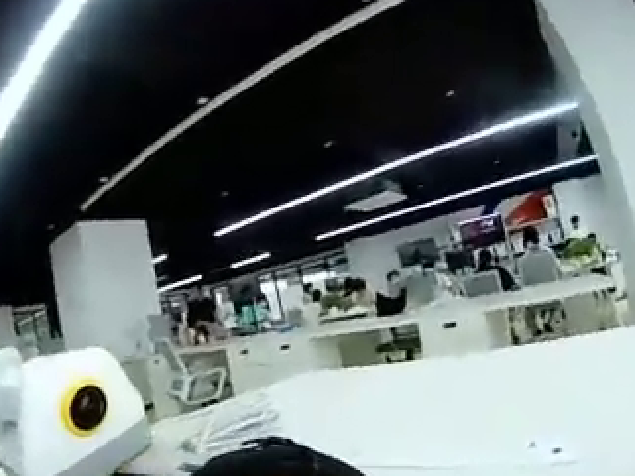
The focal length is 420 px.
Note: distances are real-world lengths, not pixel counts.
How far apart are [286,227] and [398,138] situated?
1.868 meters

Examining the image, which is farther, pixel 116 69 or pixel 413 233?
pixel 413 233

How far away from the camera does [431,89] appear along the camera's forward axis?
364.5 cm

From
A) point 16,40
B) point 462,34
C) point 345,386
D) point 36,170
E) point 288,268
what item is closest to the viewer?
point 345,386

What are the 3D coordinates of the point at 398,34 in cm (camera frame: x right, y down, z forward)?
(68.7, -151.7, 282.5)

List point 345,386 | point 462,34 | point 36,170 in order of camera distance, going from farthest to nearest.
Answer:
point 36,170 → point 462,34 → point 345,386

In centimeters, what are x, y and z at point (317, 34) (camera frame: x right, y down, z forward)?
(8.5, -141.7, 267.0)

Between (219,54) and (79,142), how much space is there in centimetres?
153.8

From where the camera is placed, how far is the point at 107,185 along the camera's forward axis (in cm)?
399.5

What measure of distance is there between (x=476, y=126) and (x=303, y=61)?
2.375 metres

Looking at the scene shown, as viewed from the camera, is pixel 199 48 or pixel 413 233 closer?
pixel 199 48

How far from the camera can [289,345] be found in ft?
9.282

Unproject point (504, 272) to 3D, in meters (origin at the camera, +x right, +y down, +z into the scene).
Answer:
(1.923, 0.260, 3.926)

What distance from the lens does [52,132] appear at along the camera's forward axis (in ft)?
9.429

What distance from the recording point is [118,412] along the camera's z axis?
17.9 cm

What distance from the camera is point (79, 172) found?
3618mm

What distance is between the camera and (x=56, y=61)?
85.40 inches

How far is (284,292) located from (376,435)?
468.8cm

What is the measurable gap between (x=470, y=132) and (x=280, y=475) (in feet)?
16.355

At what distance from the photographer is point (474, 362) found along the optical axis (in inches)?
31.19

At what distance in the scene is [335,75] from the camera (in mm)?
3275

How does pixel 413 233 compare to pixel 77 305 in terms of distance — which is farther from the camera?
pixel 413 233

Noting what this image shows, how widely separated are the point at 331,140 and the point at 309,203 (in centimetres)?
121.4
